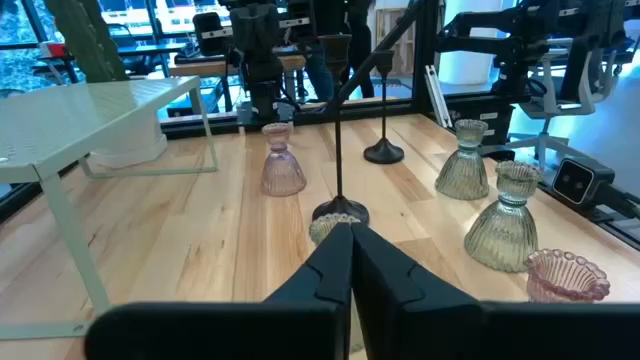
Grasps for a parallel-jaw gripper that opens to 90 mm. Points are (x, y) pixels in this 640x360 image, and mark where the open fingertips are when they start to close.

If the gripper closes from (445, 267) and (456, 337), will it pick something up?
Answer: No

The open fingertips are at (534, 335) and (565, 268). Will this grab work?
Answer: Yes

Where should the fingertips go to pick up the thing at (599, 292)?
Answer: [[496, 298], [620, 303]]

